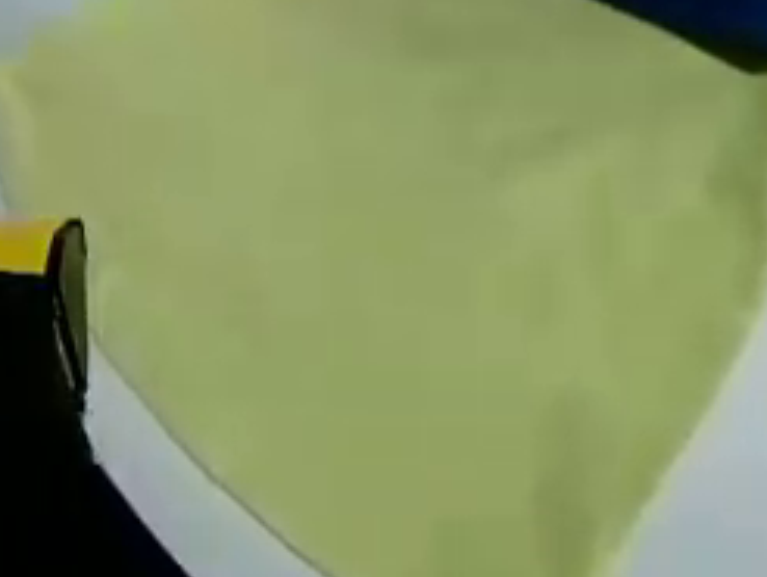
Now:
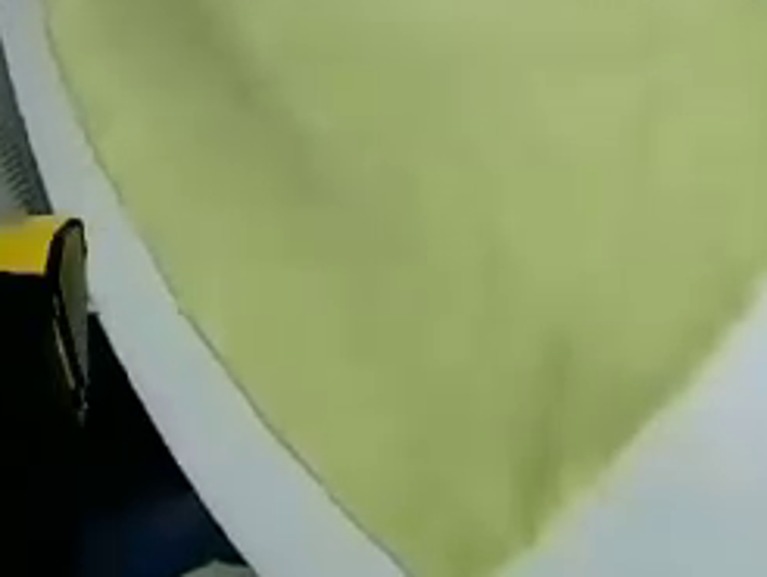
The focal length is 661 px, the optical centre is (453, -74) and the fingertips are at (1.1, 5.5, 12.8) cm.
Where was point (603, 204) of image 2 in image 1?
[571, 288]
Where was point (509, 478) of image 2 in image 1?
[537, 555]
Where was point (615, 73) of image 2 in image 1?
[562, 158]
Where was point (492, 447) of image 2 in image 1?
[513, 530]
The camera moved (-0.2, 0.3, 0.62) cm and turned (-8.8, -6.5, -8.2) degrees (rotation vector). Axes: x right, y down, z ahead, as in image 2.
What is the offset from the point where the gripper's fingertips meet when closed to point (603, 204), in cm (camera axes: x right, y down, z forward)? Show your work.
Same point in image 1: (571, 288)
Lens distortion: too large to triangulate
Depth ≈ 19.4 cm
Right of the camera ≈ 4.8 cm
Down from the camera ≈ 8.9 cm
From the fingertips = (right, down, depth) - fingertips = (4.8, 8.9, 19.4) - (1.1, 5.5, 12.8) = (3.7, 3.4, 6.6) cm
Would closing now pinch that exact spot? no
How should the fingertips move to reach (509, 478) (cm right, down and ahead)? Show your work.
Same point in image 1: (537, 555)
Lens distortion: too large to triangulate
Depth ≈ 13.5 cm
Right of the camera ≈ 1.6 cm
Down from the camera ≈ 15.3 cm
From the fingertips = (right, down, depth) - fingertips = (1.6, 15.3, 13.5) - (1.1, 5.5, 12.8) = (0.5, 9.8, 0.7) cm
Would closing now pinch that exact spot? no
